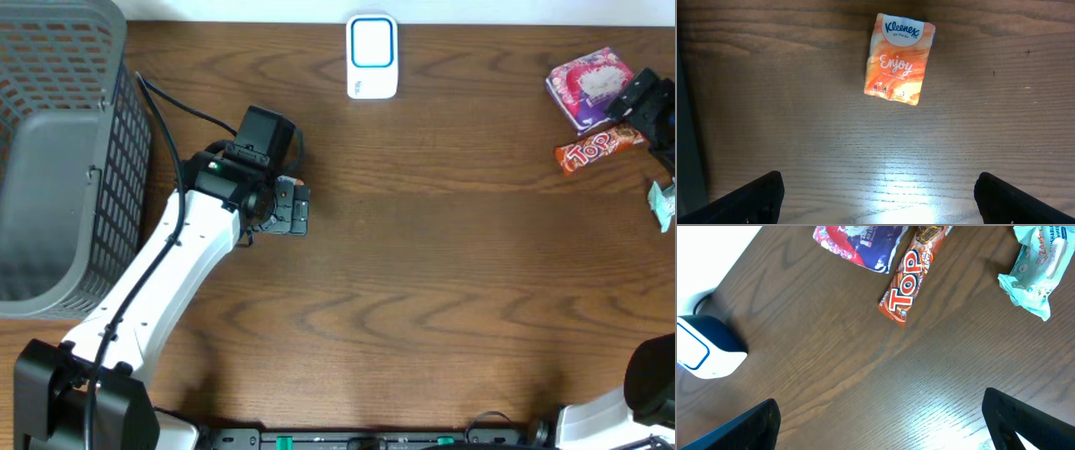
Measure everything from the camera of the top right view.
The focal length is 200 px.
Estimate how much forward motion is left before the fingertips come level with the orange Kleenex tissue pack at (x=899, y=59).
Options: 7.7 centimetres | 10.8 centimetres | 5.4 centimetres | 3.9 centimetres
10.8 centimetres
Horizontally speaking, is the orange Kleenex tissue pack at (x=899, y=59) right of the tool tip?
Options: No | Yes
Yes
